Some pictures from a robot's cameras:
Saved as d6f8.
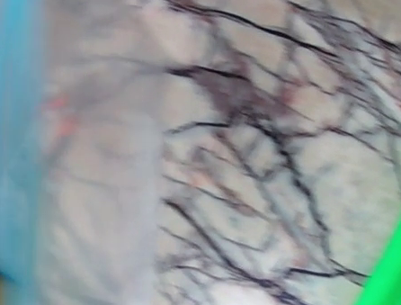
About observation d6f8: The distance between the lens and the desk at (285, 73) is 33.0 centimetres.
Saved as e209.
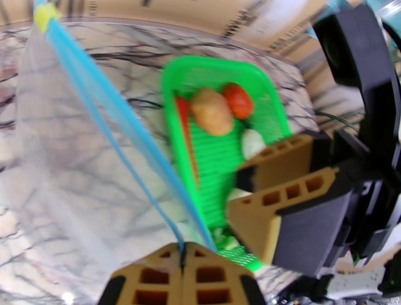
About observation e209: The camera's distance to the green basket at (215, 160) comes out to 40.7 centimetres.
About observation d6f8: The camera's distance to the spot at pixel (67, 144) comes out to 46.5 centimetres.
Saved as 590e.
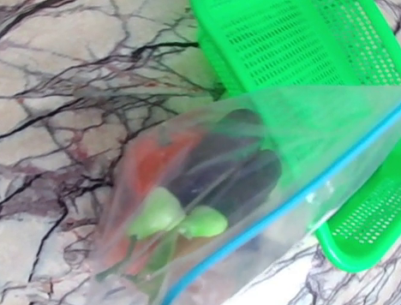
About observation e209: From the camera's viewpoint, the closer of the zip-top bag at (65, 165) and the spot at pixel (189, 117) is the zip-top bag at (65, 165).
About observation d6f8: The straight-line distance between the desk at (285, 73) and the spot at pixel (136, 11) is 20.8 centimetres.
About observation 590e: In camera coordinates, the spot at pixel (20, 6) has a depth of 37.3 centimetres.
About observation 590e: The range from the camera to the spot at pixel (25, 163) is 35.1 centimetres.
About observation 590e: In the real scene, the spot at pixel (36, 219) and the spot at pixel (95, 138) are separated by 10.8 centimetres, point to point.
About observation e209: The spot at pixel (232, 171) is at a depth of 41.4 centimetres.
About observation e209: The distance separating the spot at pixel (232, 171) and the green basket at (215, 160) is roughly 4.2 centimetres.
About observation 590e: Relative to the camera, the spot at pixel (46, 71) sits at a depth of 37.3 centimetres.
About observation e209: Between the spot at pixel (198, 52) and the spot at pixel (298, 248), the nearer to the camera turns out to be the spot at pixel (298, 248).
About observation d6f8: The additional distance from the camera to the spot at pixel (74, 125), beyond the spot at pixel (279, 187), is 13.5 centimetres.
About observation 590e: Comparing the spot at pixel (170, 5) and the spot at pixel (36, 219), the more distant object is the spot at pixel (170, 5).
